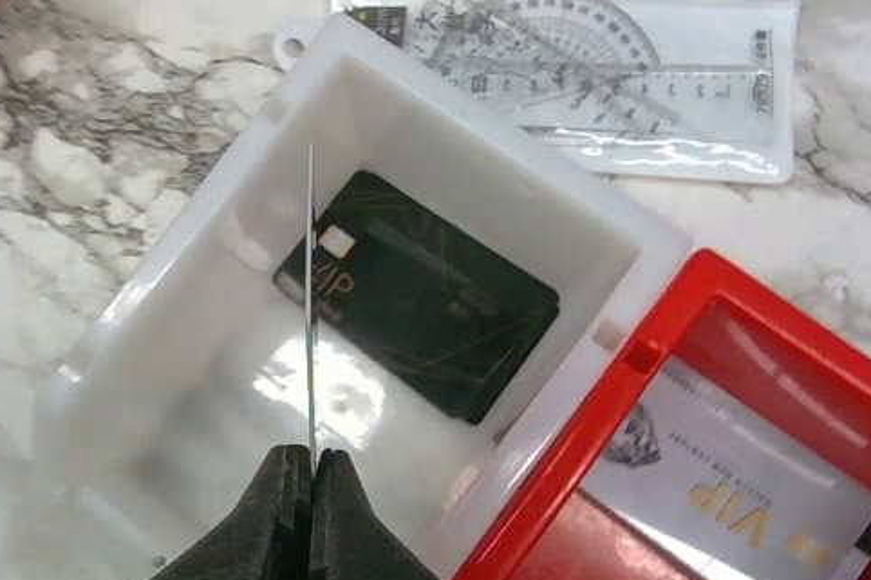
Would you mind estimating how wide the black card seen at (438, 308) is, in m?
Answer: 0.055
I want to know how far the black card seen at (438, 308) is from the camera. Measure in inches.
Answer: 11.1
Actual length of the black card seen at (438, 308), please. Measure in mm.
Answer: 90
